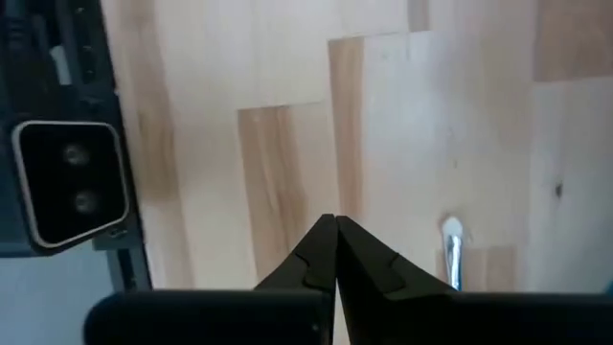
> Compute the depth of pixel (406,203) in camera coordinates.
Its depth is about 14.5 centimetres.
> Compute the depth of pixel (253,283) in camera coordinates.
Its depth is about 15.5 centimetres.
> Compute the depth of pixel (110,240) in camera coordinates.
Its depth is about 15.0 centimetres.
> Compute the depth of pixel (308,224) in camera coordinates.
Its depth is about 14.9 centimetres.
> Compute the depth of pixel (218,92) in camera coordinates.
Its depth is about 14.0 centimetres.
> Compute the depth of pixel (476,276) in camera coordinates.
Its depth is about 14.9 centimetres.
